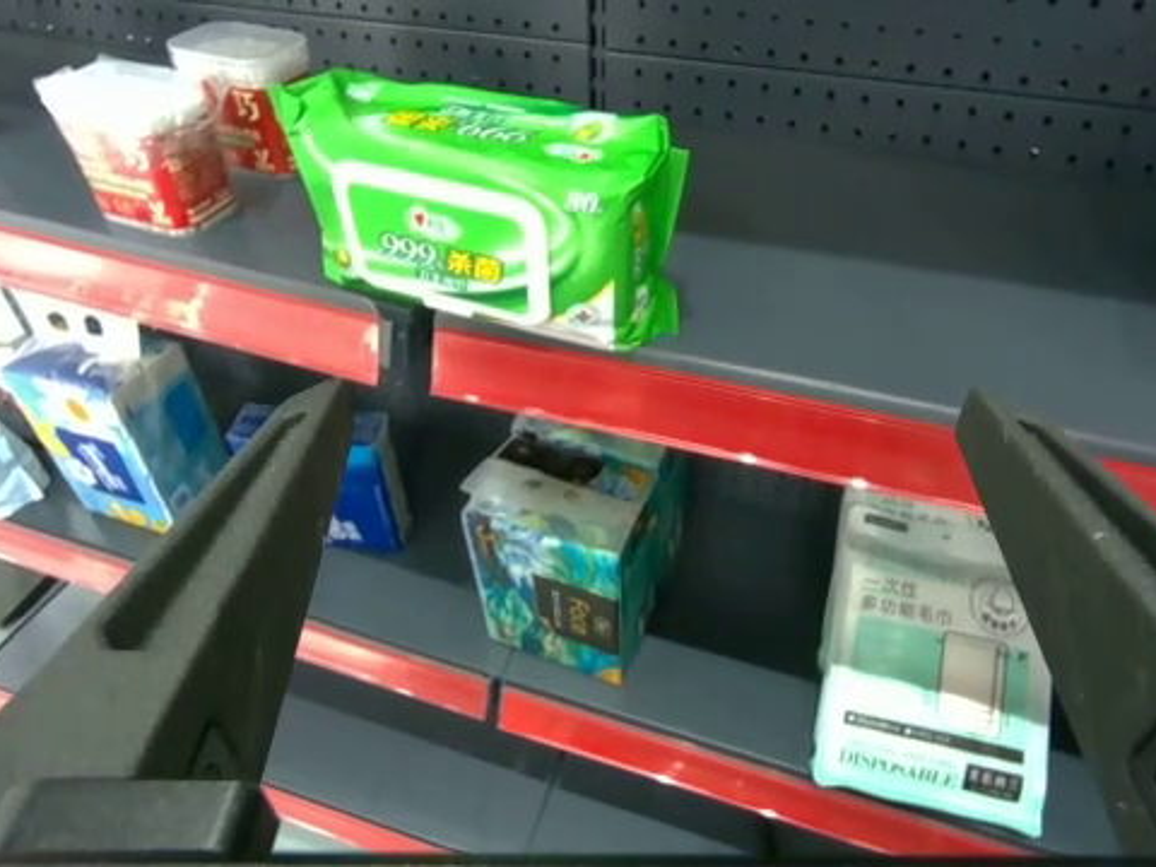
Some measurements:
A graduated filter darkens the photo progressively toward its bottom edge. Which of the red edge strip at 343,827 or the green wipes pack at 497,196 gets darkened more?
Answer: The red edge strip
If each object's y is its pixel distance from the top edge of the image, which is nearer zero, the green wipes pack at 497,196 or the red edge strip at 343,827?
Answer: The green wipes pack
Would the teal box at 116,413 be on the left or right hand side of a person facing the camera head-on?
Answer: Right
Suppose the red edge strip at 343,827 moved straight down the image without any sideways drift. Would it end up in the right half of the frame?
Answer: No
